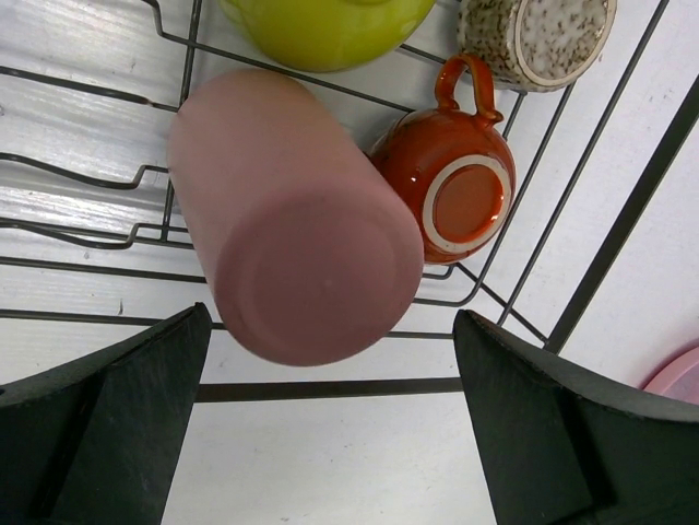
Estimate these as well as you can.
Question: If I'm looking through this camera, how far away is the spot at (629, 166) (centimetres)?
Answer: Close to 35.3 cm.

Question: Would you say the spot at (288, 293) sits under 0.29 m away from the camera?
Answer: Yes.

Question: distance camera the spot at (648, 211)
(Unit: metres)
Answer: The camera is 0.388 m from the spot at (648, 211).

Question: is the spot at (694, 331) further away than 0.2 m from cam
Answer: Yes.

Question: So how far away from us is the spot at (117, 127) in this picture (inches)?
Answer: Approximately 8.5 in.

